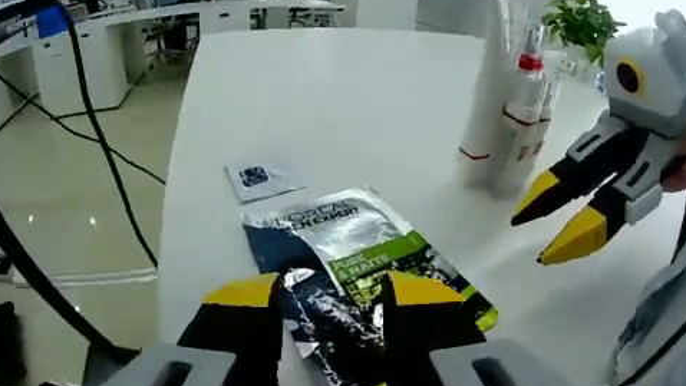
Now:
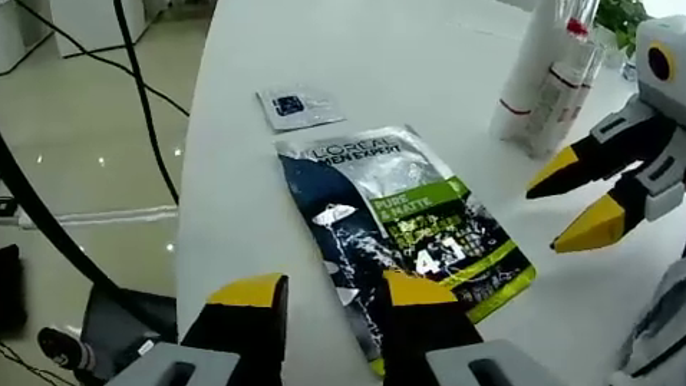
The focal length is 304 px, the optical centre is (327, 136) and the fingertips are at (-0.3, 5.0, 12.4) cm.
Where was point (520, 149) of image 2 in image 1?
[484, 193]
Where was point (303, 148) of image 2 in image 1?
[267, 217]
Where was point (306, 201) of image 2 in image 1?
[269, 267]
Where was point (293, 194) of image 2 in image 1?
[257, 261]
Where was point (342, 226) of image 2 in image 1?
[301, 287]
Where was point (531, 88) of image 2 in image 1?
[488, 132]
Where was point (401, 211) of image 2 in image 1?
[358, 270]
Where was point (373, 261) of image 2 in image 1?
[330, 317]
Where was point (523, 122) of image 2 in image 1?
[483, 166]
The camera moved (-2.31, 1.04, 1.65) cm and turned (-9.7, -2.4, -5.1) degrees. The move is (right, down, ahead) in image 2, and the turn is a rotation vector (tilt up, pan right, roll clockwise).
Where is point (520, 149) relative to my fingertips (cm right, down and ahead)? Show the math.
Match in image 1: (484, 193)
Lens distortion: too large to triangulate
Depth by eye ≈ 24.7 cm
Right of the camera ≈ 18.3 cm
Down from the camera ≈ 1.3 cm
From the fingertips = (right, down, depth) - fingertips = (18.3, 1.3, 24.7) - (-0.3, 5.0, 12.4) = (18.6, -3.7, 12.3) cm
Would closing now pinch that exact spot? no
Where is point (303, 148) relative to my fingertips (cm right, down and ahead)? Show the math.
Match in image 1: (267, 217)
Lens distortion: too large to triangulate
Depth by eye ≈ 21.5 cm
Right of the camera = (x - centre x) · depth / focal length = (303 - 327) · 21.5 / 304 = -1.7 cm
Down from the camera = (y - centre y) · depth / focal length = (148 - 136) · 21.5 / 304 = 0.8 cm
From the fingertips = (right, down, depth) - fingertips = (-1.7, 0.8, 21.5) - (-0.3, 5.0, 12.4) = (-1.4, -4.2, 9.1) cm
Would closing now pinch that exact spot? no
